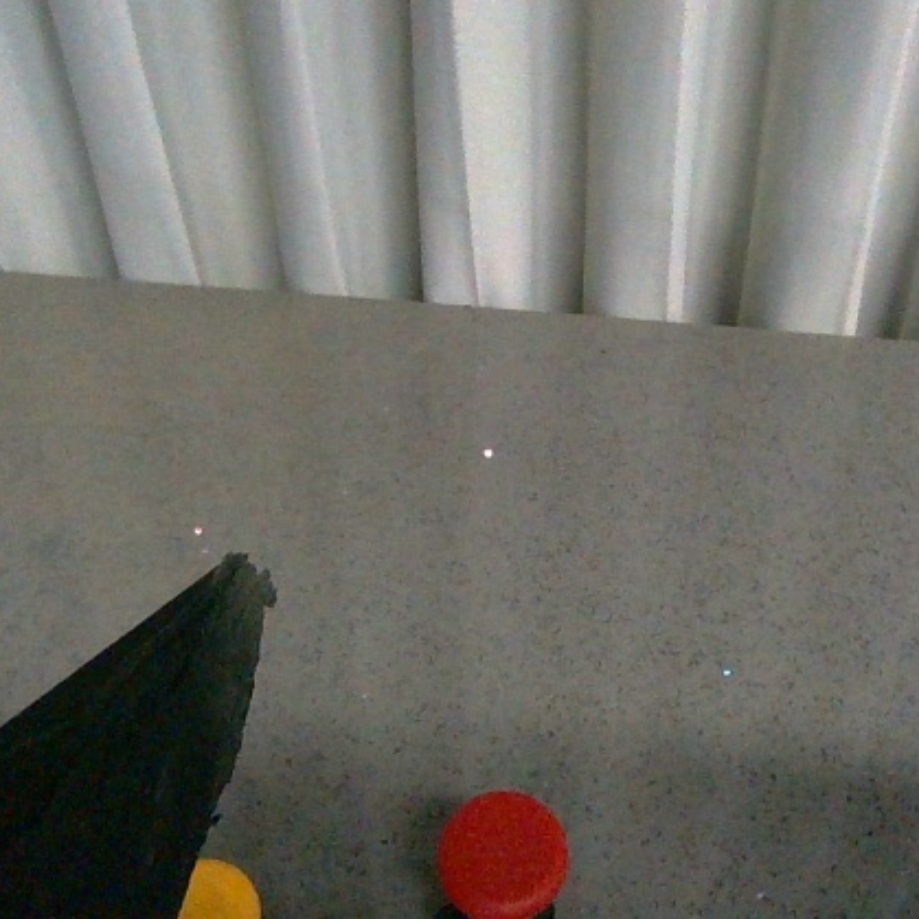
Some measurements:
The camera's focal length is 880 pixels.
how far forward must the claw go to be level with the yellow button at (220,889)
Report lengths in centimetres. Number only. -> 6.0
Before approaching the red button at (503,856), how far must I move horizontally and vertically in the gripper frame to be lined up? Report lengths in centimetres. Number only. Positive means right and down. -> [-1.6, 15.9]
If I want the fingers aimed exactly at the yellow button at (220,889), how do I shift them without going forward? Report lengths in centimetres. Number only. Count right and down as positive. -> [-9.2, 16.0]
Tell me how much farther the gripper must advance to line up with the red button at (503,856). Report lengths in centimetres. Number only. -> 6.8
